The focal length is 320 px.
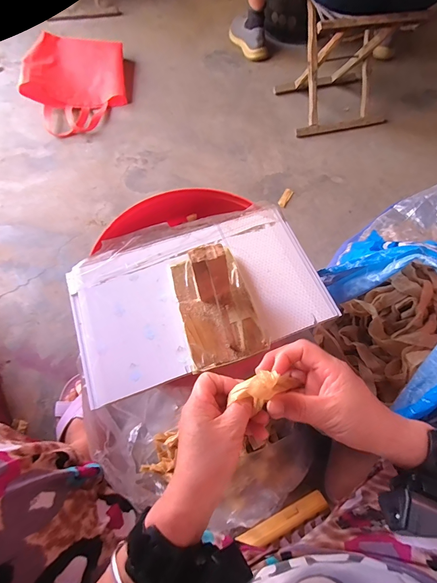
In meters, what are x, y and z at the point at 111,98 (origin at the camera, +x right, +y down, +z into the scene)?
(-0.371, -0.670, 1.162)

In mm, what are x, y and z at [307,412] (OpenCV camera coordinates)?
(76, 103, 267)

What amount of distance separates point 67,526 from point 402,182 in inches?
43.78

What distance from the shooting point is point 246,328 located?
0.370 m

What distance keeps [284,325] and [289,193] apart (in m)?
0.657

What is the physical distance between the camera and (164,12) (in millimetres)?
1479

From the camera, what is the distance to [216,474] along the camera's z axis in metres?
0.259

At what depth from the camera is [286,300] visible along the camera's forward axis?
40.8cm

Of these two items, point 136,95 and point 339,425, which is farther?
point 136,95

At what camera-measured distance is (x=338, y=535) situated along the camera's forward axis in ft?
1.233

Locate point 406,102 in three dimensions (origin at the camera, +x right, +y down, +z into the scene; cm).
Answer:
(67.3, -67.3, 115.3)

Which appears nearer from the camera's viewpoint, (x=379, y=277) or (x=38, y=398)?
(x=379, y=277)

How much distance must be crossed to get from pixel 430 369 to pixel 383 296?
28.4 centimetres

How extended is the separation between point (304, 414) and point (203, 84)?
128.3 centimetres

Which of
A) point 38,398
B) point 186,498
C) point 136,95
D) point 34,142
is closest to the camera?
point 186,498

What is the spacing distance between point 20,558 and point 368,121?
4.284 ft

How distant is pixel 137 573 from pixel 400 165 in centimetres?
116.5

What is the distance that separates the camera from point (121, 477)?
1.366ft

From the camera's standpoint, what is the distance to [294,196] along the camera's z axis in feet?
3.122

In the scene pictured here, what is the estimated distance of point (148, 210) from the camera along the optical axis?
49.6cm

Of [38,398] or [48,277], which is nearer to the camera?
[38,398]

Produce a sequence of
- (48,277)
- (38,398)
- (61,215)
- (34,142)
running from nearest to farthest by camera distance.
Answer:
(38,398) < (48,277) < (61,215) < (34,142)

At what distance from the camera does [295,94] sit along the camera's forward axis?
1154 mm
